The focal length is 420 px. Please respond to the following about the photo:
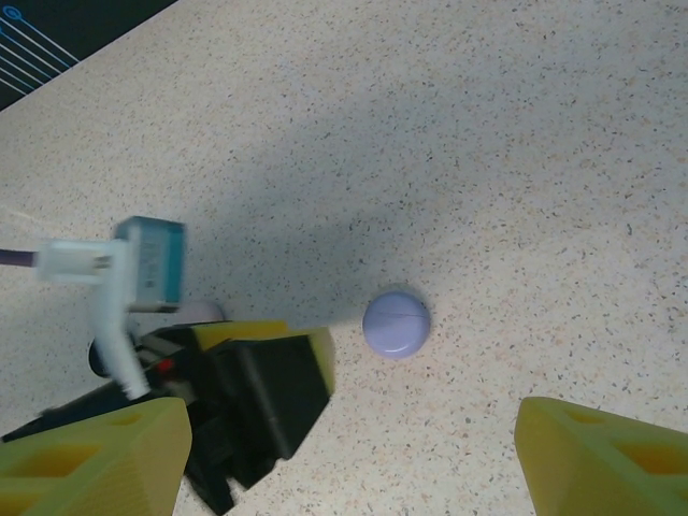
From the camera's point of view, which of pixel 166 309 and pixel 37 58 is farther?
pixel 37 58

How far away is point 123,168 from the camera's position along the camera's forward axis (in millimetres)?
493

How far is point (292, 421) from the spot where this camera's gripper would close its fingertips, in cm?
11.3

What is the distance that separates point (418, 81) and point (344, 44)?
9.4 cm

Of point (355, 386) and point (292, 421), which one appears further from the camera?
point (355, 386)

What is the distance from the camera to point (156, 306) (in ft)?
0.592

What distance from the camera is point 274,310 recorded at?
369 millimetres

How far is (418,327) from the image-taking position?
0.981 ft

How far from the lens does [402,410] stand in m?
0.308

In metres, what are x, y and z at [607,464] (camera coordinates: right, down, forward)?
(0.040, 0.031, 0.063)

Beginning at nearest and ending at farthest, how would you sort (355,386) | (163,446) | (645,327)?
(163,446) → (645,327) → (355,386)

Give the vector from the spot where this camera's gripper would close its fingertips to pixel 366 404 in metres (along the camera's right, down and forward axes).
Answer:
(0.014, 0.074, 0.226)

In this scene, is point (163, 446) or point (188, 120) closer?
point (163, 446)

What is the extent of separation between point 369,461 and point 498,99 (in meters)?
0.299

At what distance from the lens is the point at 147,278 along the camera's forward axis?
177mm

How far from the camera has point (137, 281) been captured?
0.174 metres

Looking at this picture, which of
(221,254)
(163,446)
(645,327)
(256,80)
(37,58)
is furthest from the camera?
(37,58)

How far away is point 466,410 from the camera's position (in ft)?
0.957

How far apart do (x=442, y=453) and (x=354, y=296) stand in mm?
132

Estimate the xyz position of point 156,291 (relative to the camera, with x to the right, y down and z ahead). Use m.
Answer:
(-0.081, 0.013, 0.179)

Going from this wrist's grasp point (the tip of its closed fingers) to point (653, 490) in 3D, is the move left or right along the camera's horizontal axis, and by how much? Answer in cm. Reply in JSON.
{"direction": "right", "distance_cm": 4.0}

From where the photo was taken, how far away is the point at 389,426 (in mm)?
309

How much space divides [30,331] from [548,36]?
2.010ft

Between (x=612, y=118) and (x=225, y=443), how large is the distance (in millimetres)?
327

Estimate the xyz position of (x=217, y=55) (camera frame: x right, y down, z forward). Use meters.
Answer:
(-0.146, -0.237, 0.478)

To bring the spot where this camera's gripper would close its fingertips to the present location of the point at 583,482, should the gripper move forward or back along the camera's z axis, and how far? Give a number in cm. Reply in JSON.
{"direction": "back", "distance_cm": 2.4}

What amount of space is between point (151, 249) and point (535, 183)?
0.870ft
